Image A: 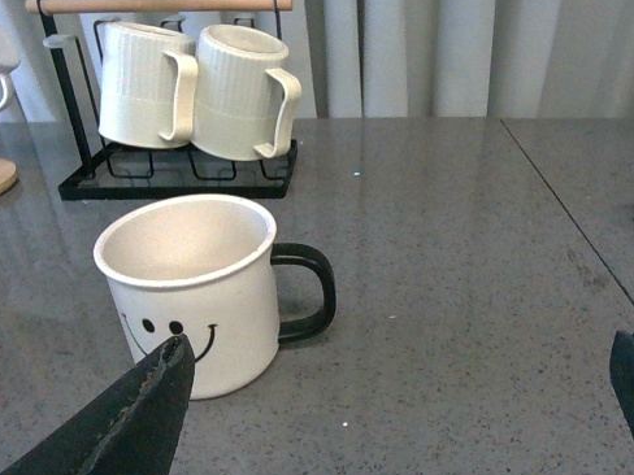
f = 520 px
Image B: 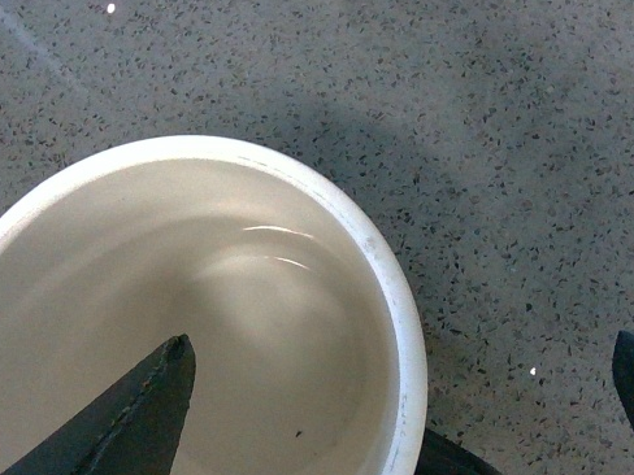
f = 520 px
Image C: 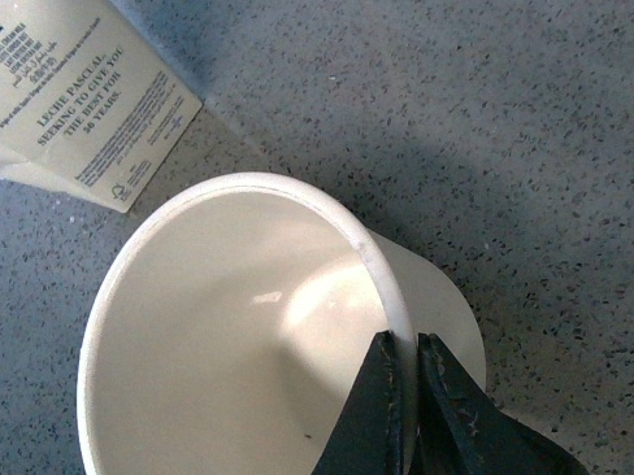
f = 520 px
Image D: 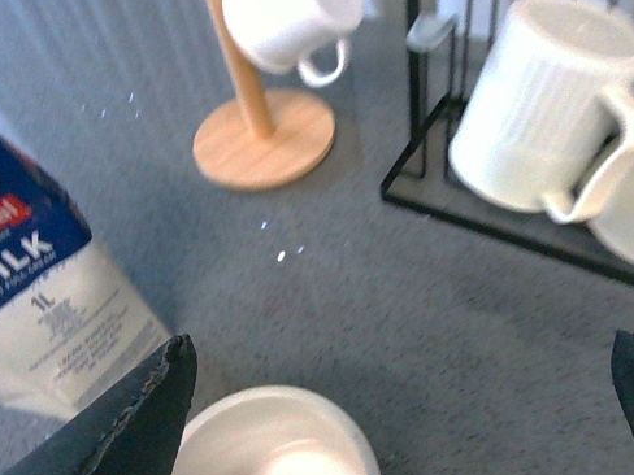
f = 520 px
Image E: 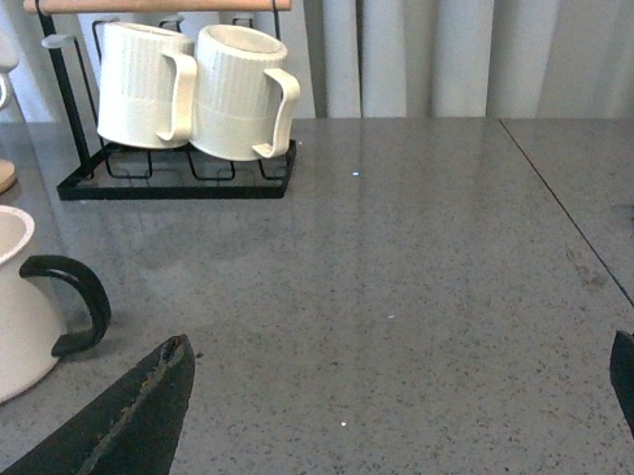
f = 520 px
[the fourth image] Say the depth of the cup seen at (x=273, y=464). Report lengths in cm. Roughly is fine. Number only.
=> 28
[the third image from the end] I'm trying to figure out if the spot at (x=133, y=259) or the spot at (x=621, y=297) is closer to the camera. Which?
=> spot at (x=133, y=259)
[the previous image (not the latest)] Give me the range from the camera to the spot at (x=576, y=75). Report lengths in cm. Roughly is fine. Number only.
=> 23
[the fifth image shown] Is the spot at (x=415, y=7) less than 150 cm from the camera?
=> Yes.
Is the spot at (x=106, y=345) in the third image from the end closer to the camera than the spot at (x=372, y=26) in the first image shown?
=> Yes.
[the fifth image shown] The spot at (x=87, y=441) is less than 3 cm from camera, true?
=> No.
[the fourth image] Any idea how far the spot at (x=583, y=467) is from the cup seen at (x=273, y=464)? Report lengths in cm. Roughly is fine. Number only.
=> 17
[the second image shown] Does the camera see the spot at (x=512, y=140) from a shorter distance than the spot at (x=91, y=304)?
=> No.
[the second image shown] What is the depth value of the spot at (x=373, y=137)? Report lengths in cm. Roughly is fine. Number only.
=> 20
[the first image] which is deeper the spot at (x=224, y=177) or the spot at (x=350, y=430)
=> spot at (x=224, y=177)
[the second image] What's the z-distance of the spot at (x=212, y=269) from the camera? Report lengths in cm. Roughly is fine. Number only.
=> 18
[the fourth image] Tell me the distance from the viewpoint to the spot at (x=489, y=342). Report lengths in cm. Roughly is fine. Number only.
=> 32
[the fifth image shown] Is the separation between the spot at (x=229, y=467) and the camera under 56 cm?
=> Yes.
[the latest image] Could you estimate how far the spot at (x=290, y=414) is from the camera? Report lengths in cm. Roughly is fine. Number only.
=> 29
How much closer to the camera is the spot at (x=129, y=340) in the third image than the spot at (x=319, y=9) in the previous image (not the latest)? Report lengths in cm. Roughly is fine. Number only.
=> 18
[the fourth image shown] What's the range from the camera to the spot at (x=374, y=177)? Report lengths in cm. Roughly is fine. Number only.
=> 43
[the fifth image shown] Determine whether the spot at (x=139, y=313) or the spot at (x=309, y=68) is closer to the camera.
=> spot at (x=139, y=313)
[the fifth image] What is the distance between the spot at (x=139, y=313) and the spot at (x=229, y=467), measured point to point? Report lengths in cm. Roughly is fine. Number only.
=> 15
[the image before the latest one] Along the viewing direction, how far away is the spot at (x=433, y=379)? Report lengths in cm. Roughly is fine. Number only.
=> 31
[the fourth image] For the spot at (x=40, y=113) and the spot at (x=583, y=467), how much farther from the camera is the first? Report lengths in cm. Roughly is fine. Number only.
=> 32
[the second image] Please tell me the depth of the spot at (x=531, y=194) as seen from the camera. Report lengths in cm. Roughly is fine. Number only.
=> 19
